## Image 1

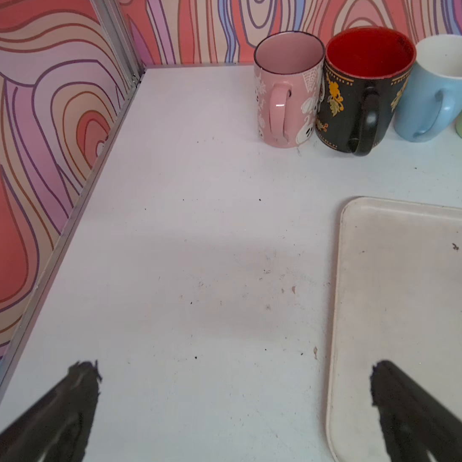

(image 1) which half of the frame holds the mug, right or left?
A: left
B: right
B

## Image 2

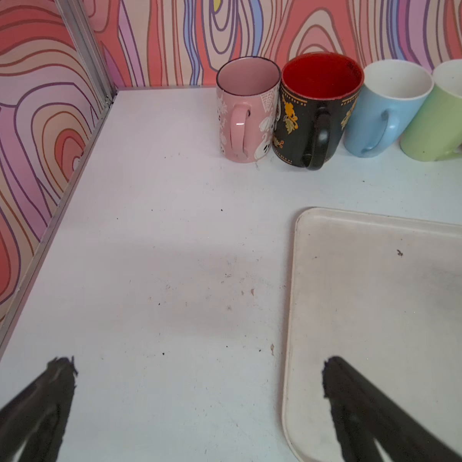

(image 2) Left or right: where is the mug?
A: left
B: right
B

